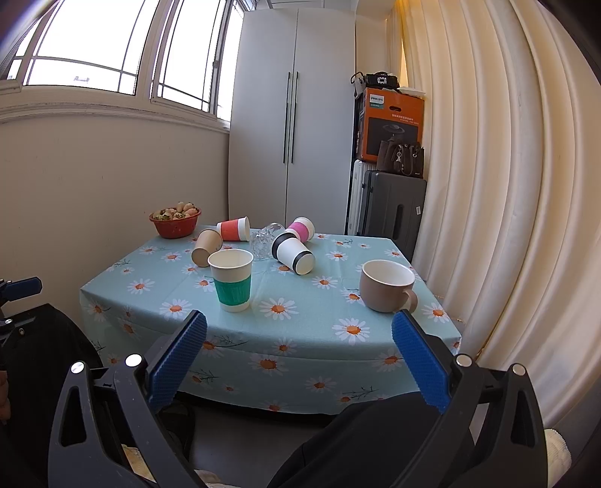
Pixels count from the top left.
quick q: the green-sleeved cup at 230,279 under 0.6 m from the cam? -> yes
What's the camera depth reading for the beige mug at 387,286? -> approx. 0.35 m
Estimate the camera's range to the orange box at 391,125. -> approx. 1.32 m
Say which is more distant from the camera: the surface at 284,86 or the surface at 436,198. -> the surface at 284,86
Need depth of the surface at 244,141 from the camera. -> approx. 1.72 m
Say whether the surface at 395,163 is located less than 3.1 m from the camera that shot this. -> yes
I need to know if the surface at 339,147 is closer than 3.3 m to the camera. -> yes
